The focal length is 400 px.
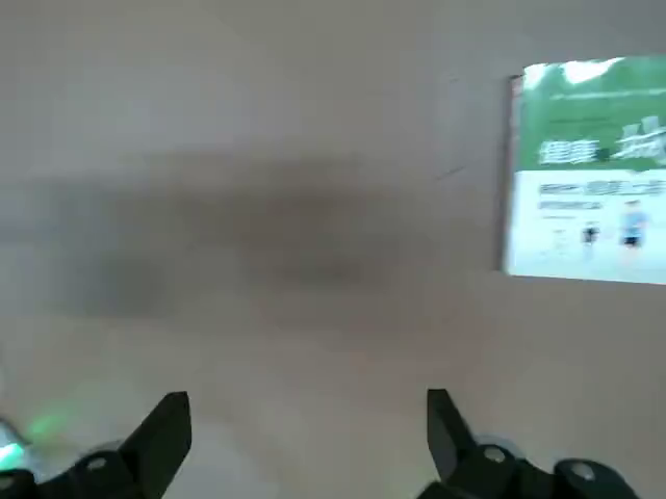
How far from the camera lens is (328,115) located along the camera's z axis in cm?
54.3

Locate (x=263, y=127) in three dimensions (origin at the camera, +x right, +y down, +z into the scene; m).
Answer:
(-0.100, -0.176, 0.571)

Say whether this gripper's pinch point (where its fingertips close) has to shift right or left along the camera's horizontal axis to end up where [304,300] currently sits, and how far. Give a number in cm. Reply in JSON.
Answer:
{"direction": "left", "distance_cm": 3.8}

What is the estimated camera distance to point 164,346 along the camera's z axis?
72.1cm

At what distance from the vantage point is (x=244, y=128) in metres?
0.580

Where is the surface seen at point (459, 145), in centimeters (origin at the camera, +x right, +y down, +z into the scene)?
(15.8, -13.4, 50.7)

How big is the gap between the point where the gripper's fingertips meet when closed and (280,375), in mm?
541

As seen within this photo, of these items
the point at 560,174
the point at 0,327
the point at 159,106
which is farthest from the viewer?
the point at 0,327

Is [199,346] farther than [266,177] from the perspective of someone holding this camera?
Yes

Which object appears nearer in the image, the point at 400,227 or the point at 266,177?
the point at 400,227

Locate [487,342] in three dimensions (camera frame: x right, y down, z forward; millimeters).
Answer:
(213, 127, 560)

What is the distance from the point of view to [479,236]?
52.8cm

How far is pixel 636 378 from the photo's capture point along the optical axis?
1.698 ft

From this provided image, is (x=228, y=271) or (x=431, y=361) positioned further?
(x=228, y=271)

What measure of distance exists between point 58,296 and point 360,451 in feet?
2.058

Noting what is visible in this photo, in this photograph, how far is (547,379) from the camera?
0.549 m

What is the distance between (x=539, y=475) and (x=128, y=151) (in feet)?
2.283

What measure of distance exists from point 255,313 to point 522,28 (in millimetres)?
531

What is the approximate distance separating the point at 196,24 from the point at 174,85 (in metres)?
0.091

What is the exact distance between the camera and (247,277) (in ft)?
2.098

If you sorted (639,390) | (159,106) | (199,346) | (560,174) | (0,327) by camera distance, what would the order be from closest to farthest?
1. (560,174)
2. (639,390)
3. (159,106)
4. (199,346)
5. (0,327)

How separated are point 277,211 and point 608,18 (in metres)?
0.458

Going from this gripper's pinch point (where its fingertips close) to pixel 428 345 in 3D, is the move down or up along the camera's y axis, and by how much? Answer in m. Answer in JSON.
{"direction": "down", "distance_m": 0.083}

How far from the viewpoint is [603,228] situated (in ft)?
1.474

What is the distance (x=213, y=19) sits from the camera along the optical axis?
552 mm

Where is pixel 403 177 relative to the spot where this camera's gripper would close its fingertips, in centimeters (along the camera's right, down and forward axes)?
(10.0, -15.3, 38.0)

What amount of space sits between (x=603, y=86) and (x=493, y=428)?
46.7 cm
